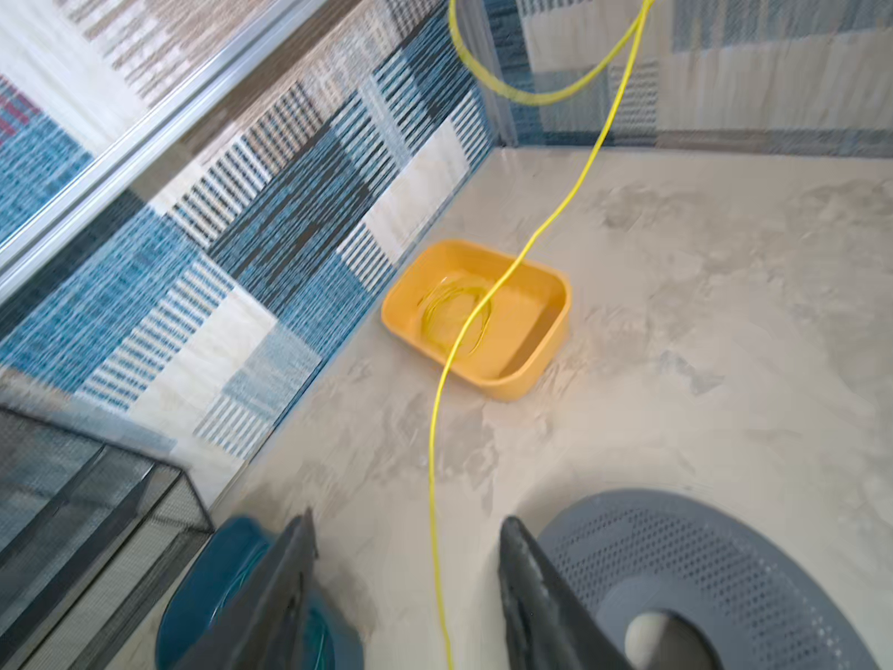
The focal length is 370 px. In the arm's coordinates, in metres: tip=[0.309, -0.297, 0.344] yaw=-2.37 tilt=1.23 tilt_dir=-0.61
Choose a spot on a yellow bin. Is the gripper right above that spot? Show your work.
Yellow bin: pixel (503, 364)
Going straight down, the gripper lands at: (582, 631)
Error right in the picture ≈ -0.019 m
Error up in the picture ≈ 0.259 m
Picture right, in the arm's axes = (cos(yaw), sin(yaw)) = (cos(-2.37), sin(-2.37)) = (-0.717, -0.697)
Picture up, in the arm's axes = (-sin(yaw), cos(yaw)) = (0.697, -0.717)
Move = error right × picture right + error up × picture up = -0.019 × (-0.717, -0.697) + 0.259 × (0.697, -0.717) = (0.194, -0.172) m
Goal = tip + move = (0.309, -0.297) + (0.194, -0.172) = (0.503, -0.469) m
Length of the move = √(0.194² + (-0.172)²) = 0.259 m
Lined up (within 0.02 m)? 0.259 ≥ 0.02, so no
